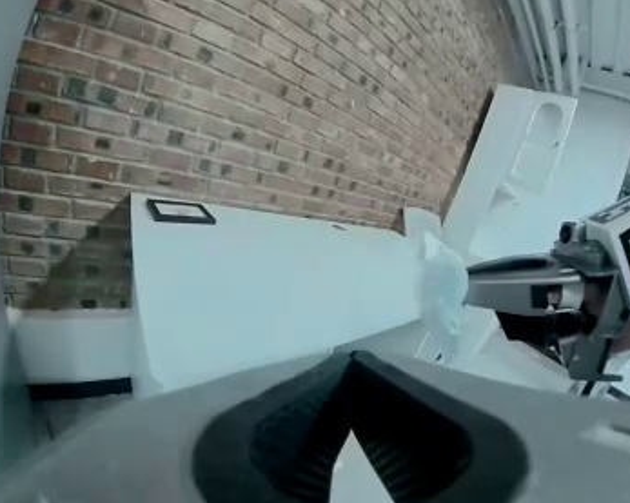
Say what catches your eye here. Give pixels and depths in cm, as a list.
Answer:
- bag (442, 280): 21.4 cm

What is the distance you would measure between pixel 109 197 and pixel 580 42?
3451 mm

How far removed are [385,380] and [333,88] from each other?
101.0 centimetres

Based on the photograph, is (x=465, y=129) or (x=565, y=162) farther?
(x=565, y=162)

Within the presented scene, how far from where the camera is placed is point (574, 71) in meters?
1.587

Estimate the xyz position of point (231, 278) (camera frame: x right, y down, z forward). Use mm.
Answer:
(-154, 51, 504)

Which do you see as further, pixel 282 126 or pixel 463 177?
pixel 463 177

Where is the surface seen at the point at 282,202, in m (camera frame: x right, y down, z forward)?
(-0.122, -0.179, 0.998)

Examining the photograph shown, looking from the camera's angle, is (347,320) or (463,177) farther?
(463,177)

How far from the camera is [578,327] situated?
16.3cm

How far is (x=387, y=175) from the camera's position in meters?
1.287

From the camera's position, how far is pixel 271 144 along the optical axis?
0.858 m

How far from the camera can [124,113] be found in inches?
22.63

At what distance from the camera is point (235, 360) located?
0.336 meters

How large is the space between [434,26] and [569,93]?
2.549 m

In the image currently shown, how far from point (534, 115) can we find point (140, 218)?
2145mm

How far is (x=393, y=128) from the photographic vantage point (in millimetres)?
1154

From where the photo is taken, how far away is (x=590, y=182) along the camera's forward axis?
2.047 m
